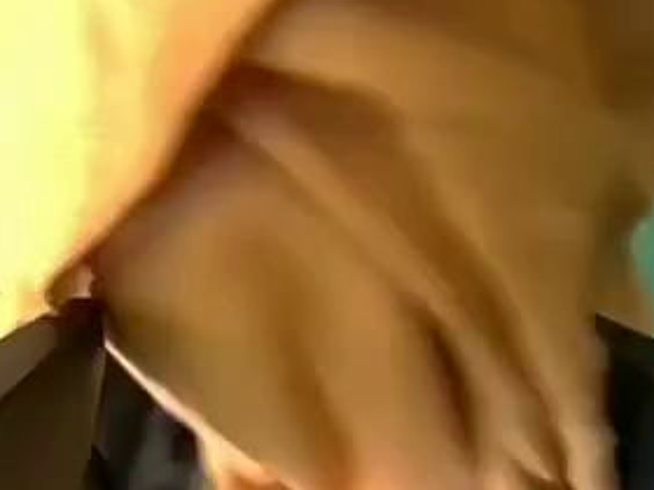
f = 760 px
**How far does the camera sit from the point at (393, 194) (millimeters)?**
About 90 mm

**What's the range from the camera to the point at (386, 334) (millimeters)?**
About 92 mm

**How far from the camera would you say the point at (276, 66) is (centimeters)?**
About 8.8 cm

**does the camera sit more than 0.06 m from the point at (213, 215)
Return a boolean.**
True

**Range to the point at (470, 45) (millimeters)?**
About 91 mm

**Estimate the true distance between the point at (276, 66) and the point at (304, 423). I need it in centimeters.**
About 4.4 cm

